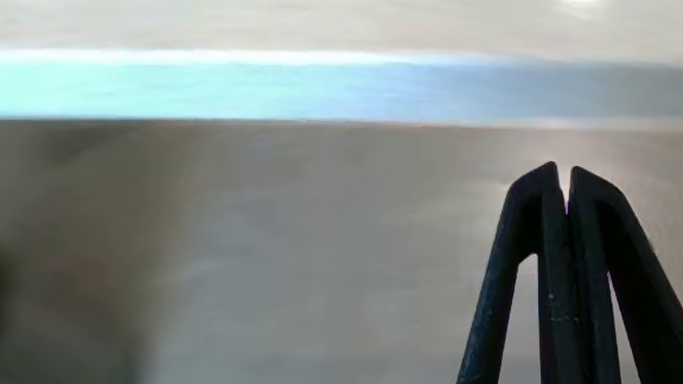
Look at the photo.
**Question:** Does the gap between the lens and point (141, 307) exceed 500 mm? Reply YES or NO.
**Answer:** YES

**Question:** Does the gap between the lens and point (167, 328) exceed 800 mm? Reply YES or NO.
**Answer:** YES

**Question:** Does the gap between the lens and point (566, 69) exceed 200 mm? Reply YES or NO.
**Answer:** YES

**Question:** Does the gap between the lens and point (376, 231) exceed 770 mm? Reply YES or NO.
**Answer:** YES

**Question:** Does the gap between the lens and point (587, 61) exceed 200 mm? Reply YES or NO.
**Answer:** YES

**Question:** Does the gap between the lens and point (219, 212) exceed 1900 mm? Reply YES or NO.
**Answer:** NO

